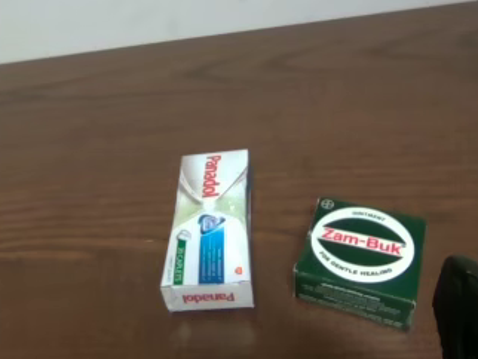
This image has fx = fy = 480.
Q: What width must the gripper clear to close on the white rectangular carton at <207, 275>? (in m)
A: Roughly 0.047 m
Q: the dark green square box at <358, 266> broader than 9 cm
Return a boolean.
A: False
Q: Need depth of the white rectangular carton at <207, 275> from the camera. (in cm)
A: Roughly 26.8 cm
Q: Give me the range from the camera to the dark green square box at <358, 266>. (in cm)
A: Roughly 26.0 cm
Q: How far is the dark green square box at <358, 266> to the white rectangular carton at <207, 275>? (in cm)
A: Roughly 8.2 cm
